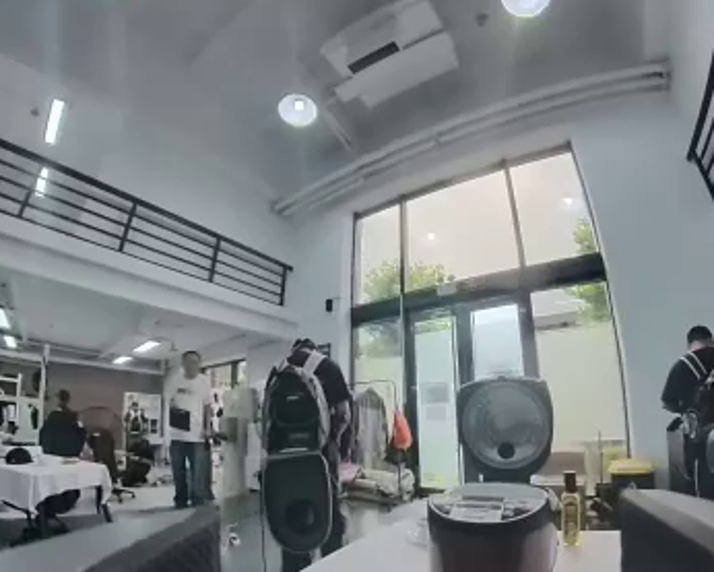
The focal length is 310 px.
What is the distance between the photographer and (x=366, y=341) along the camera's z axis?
4.589 meters

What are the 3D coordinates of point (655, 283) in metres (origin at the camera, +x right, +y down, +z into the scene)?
(2.862, -0.158, 2.211)

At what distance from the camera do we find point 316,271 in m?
5.293

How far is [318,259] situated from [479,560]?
16.970ft

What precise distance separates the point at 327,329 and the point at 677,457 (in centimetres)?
443.2

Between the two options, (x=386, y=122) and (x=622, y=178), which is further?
(x=386, y=122)

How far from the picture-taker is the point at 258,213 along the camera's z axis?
553.4 cm

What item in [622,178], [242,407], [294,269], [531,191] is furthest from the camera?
[294,269]

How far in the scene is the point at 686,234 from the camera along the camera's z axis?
2.094 m

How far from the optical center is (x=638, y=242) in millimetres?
2436

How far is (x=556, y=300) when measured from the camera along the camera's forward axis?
10.116 ft

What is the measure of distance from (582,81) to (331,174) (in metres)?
3.770

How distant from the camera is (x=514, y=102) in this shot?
3.445 meters

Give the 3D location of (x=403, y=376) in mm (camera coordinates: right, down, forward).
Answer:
(587, 1183, 3909)

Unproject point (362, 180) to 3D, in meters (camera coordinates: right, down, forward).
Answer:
(0.052, -1.691, 5.047)

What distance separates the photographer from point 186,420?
10.459 feet

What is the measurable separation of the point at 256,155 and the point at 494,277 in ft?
14.622

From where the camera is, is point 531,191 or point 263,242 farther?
point 263,242

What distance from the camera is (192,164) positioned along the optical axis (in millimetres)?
4698

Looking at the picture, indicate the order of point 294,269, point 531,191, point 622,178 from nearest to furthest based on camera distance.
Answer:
1. point 622,178
2. point 531,191
3. point 294,269

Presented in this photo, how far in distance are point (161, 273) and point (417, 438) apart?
380.7cm

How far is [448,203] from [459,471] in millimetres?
3698

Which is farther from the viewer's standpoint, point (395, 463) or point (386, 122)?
point (386, 122)
